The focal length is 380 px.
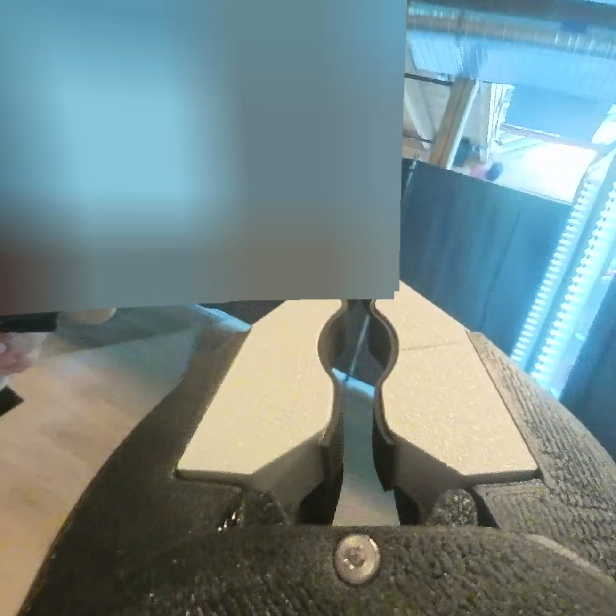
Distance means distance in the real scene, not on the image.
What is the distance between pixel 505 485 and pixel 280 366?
0.165 ft

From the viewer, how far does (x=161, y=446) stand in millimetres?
75

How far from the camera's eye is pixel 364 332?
278.1cm

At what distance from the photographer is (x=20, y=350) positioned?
225mm

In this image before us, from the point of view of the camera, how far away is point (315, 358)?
0.091 m

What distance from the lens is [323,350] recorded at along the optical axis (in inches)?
3.84

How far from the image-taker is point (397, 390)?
7.9cm

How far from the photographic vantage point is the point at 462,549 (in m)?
0.049

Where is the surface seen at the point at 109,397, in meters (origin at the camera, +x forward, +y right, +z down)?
(2.131, -0.974, 0.454)

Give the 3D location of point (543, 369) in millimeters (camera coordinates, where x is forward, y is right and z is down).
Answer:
(1655, 1131, 293)

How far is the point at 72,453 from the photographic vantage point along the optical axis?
1709mm

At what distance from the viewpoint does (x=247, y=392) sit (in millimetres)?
83

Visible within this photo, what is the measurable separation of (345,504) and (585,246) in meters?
1.624

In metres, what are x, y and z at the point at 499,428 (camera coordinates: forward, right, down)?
(0.068, 0.037, 0.023)

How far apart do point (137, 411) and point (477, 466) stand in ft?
7.392
